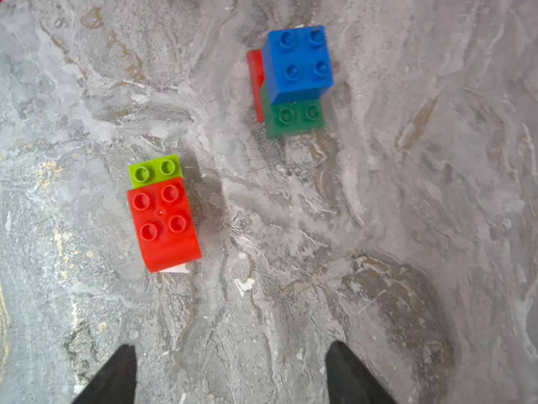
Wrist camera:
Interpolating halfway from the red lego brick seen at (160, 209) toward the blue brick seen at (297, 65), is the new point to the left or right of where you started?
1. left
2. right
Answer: 2
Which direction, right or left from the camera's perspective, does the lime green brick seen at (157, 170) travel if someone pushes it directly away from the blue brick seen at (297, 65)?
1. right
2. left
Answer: 2
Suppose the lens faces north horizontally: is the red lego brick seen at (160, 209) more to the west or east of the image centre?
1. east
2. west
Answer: 2
